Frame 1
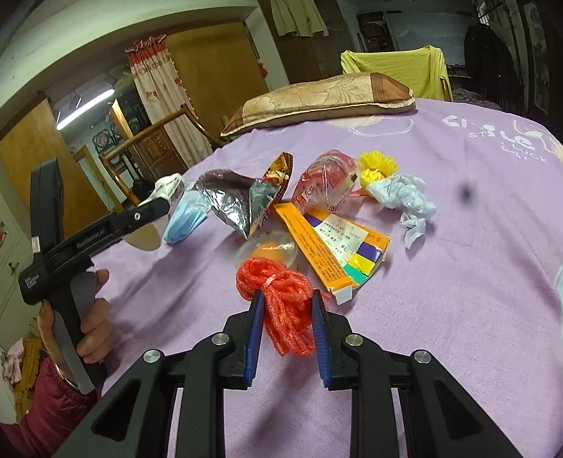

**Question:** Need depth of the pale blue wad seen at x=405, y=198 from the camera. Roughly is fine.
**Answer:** 187 mm.

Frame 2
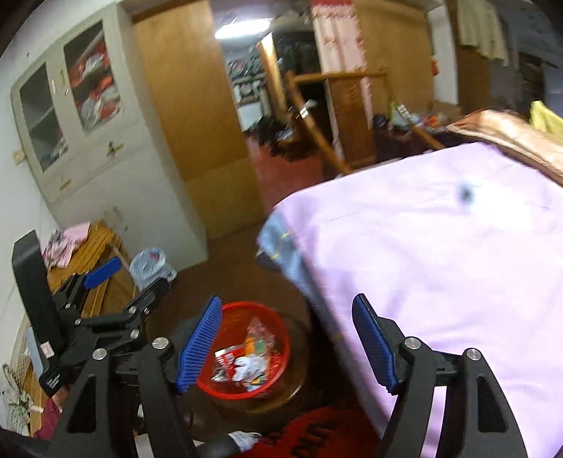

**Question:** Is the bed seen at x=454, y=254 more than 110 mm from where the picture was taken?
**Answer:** Yes

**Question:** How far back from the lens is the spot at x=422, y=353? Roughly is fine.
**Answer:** The camera is 62 mm from the spot at x=422, y=353.

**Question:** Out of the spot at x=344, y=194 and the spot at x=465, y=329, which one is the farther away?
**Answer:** The spot at x=344, y=194 is the farther one.

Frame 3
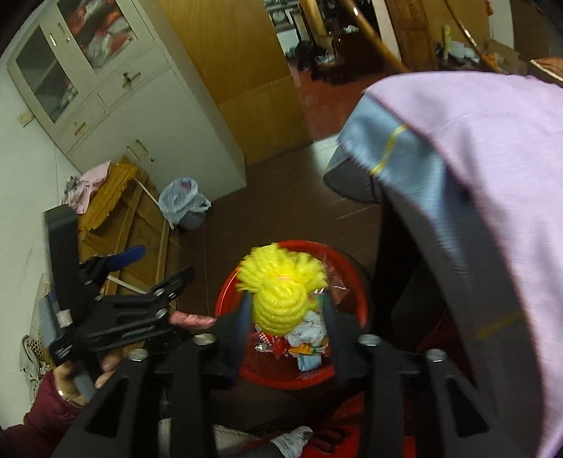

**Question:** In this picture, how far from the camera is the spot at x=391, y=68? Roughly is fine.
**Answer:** Roughly 464 mm from the viewpoint.

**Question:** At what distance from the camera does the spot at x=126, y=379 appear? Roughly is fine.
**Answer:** Approximately 50 mm.

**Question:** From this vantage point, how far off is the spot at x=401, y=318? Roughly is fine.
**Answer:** The camera is 686 mm from the spot at x=401, y=318.

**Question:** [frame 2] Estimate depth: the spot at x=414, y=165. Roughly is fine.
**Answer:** Somewhere near 383 mm.

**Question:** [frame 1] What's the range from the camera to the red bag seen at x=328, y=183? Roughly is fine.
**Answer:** I'd estimate 208 mm.

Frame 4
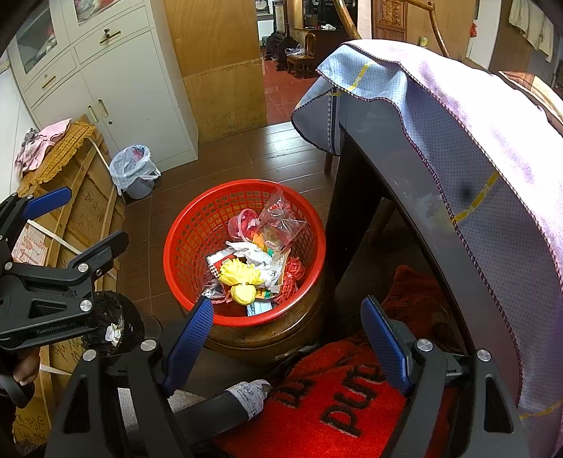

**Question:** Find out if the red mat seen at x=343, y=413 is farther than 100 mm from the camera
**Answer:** Yes

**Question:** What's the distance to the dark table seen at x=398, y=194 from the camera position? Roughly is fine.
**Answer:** 200 mm from the camera.

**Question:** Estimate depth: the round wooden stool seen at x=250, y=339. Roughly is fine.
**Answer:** I'd say 369 mm.

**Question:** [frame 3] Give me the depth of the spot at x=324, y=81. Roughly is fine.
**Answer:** Looks like 2550 mm.

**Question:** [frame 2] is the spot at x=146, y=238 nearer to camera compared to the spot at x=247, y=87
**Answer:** Yes

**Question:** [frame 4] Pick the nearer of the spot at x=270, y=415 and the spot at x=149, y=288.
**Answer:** The spot at x=270, y=415 is the nearer one.

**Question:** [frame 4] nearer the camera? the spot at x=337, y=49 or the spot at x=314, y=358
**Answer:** The spot at x=337, y=49 is in front.

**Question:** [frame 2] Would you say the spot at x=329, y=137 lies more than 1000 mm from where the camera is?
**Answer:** Yes

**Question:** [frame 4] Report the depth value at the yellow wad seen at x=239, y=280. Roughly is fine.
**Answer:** Looks like 288 mm.

